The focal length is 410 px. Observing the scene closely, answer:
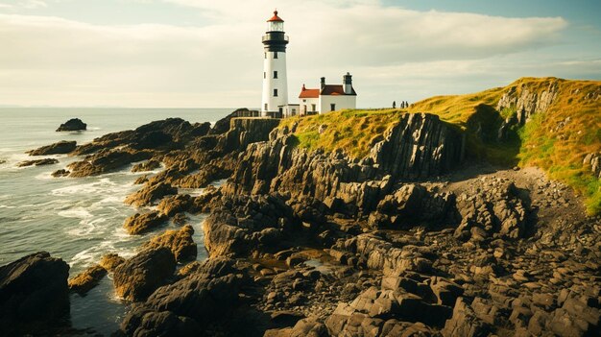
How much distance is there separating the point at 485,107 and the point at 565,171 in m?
18.8

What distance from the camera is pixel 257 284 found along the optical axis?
28.1m

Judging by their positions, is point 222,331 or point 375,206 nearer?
point 222,331

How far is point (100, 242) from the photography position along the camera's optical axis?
36.9 metres

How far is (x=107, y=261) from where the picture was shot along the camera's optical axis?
31125 millimetres

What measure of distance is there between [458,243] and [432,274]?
7767 millimetres

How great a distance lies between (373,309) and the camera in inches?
861

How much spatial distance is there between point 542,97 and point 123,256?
5108 centimetres

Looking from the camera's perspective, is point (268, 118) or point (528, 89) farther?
point (268, 118)

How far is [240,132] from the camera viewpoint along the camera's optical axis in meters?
76.4

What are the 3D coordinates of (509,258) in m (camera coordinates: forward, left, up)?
(31.12, -15.88, -6.86)

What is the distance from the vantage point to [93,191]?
56.5 metres

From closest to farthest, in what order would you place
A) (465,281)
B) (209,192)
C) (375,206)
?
(465,281)
(375,206)
(209,192)

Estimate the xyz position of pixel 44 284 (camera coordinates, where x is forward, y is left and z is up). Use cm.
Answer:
(2483, 1552, -705)

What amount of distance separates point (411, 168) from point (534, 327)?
29167mm

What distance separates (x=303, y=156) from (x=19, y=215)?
1323 inches

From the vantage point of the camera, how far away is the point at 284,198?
149 ft

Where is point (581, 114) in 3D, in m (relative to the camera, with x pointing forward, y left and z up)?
(47.19, -32.37, 6.20)

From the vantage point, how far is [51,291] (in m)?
24.8

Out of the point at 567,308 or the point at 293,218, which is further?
the point at 293,218

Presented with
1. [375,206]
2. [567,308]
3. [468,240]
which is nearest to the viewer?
[567,308]

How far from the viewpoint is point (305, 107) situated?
7912cm

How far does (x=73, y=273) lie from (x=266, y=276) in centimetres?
1452
